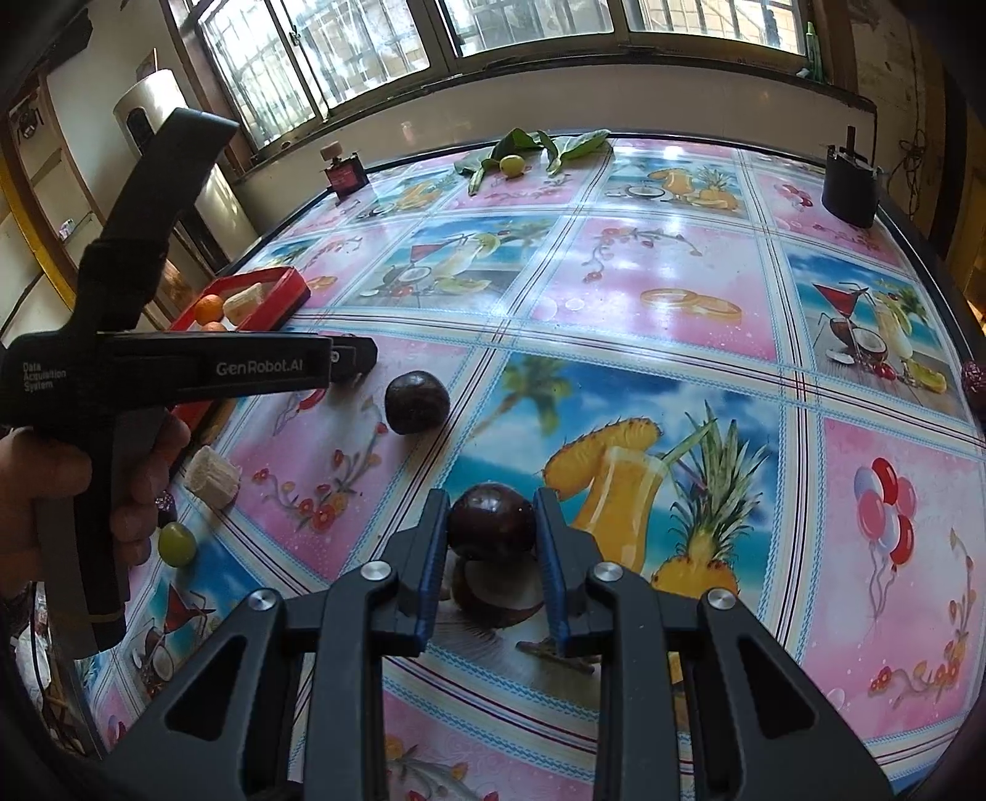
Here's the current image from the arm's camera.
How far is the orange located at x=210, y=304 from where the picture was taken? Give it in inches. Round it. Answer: 12 inches.
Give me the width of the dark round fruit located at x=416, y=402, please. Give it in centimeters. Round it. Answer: 3 centimeters.
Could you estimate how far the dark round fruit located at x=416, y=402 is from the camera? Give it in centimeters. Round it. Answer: 15 centimeters.
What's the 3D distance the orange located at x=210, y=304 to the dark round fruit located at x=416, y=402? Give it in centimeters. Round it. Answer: 32 centimeters.
